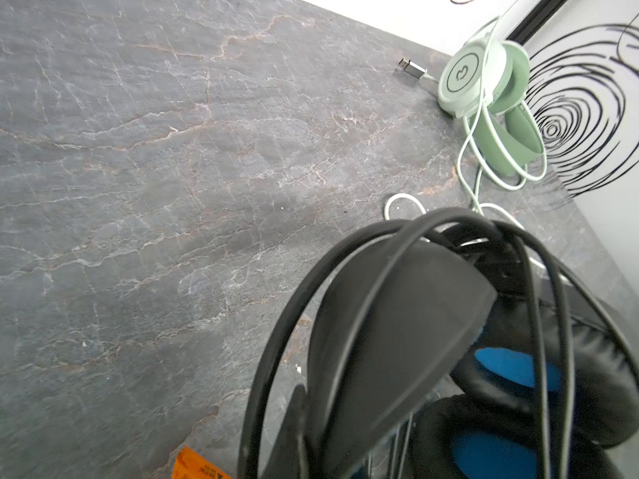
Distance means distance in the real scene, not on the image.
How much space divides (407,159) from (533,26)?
564 millimetres

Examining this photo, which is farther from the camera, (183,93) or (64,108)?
(183,93)

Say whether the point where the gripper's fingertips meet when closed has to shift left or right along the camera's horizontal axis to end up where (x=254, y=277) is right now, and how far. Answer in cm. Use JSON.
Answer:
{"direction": "left", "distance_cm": 4.6}

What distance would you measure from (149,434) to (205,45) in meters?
0.319

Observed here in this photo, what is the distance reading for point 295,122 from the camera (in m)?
0.288

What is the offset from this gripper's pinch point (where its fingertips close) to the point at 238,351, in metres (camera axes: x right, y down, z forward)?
(-0.051, 0.016, 0.080)

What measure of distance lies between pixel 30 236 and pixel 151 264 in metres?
0.063

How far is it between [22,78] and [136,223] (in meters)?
0.130

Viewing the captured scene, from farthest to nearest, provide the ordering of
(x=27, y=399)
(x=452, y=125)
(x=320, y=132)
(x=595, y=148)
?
(x=595, y=148), (x=452, y=125), (x=320, y=132), (x=27, y=399)

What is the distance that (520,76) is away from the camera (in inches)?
17.18

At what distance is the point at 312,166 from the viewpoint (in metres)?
0.271

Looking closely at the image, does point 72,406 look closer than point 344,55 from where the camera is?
Yes

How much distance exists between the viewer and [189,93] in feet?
0.801

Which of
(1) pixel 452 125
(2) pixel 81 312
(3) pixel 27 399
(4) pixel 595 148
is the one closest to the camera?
(3) pixel 27 399

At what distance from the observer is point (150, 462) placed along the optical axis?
13.4cm

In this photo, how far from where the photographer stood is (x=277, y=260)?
0.212 m

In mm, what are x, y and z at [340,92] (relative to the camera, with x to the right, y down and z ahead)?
(26, -177, 348)

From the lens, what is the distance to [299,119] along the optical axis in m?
0.292

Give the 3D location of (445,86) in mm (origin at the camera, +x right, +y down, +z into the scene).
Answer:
(202, -229, 435)

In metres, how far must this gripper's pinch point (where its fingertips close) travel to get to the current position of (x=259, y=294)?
0.110

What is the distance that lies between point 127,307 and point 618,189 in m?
0.794

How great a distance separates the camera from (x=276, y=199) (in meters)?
0.236

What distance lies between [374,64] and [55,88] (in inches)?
15.17

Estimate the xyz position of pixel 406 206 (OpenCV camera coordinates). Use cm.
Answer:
(9.9, -3.4, 30.6)

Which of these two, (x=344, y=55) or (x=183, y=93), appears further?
(x=344, y=55)

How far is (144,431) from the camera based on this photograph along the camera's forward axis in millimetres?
138

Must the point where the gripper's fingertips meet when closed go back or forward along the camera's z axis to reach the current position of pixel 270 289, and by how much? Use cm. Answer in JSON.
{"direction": "forward", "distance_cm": 10.6}
